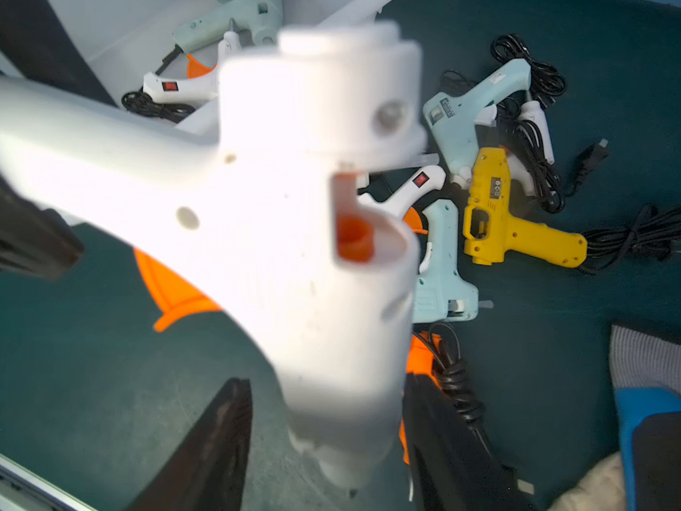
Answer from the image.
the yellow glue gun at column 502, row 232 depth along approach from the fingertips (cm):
22.5
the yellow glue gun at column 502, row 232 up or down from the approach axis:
down
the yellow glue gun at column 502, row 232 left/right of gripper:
right
